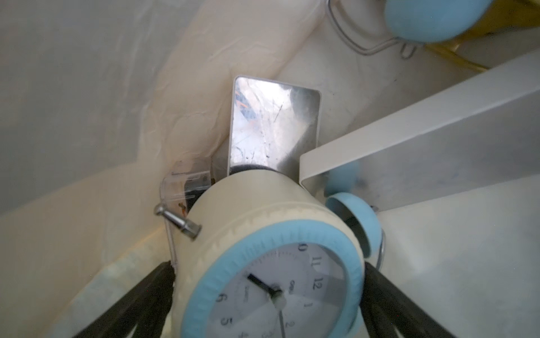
Input: whats the distance to the white round clock from the gripper fingers
Report lengths in centimeters. Round it.
Output: I'd put it at 2 cm.
